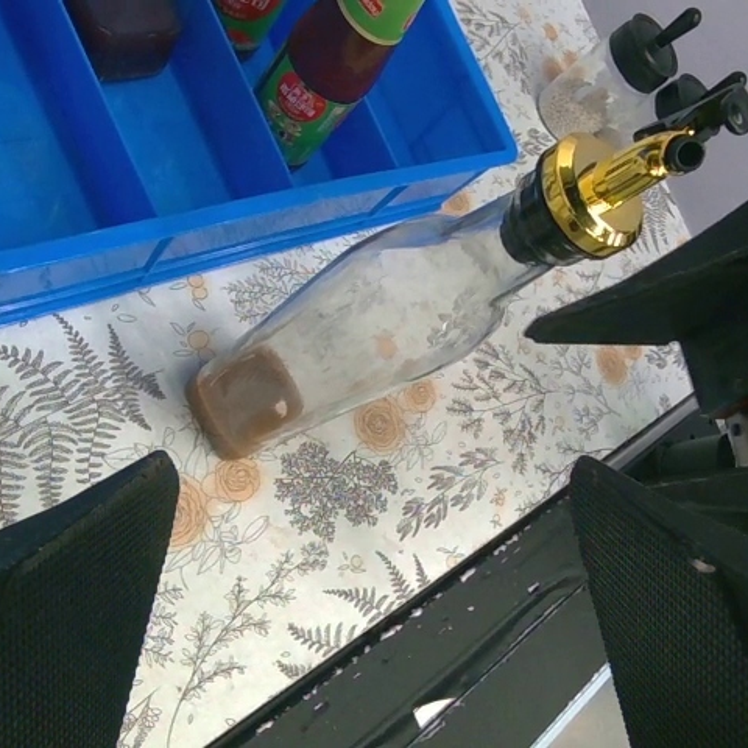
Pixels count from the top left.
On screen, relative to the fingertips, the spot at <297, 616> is lower.
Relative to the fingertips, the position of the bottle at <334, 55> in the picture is higher.
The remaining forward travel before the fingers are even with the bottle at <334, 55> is 273 mm.
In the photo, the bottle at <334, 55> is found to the left of the gripper.
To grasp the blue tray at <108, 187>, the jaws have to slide left.
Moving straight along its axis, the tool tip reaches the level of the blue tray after 223 mm.
